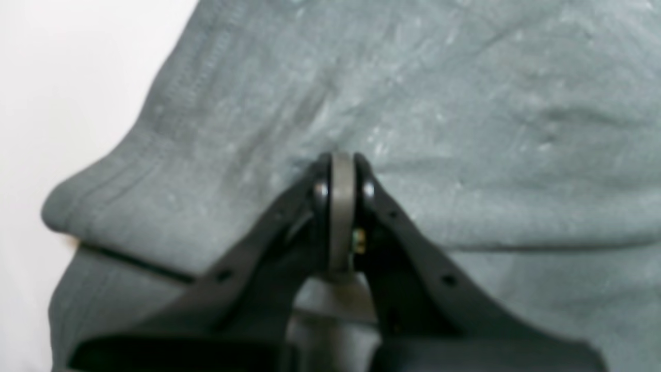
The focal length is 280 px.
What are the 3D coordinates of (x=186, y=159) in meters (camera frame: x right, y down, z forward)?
(-0.075, -0.015, 0.140)

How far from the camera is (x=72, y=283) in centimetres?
11.5

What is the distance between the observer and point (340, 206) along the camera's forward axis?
9.9cm

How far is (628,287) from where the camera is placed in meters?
0.145

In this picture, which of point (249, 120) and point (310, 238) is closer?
point (310, 238)

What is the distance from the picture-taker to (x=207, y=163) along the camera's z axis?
14.1 centimetres

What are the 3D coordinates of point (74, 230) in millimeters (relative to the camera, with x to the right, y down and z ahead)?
(-115, 18, 122)

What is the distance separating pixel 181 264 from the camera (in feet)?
0.391

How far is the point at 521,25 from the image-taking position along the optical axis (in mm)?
156

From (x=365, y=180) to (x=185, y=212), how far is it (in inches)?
3.52

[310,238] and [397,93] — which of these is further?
[397,93]

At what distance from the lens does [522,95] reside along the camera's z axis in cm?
15.2

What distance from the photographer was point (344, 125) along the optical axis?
0.481 ft

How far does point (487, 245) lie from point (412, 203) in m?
0.045

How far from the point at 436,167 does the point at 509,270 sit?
0.219ft

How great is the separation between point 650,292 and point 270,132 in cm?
21.8

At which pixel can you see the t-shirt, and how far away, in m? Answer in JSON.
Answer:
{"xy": [465, 103], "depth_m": 0.151}

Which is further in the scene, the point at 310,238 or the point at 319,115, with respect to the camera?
the point at 319,115
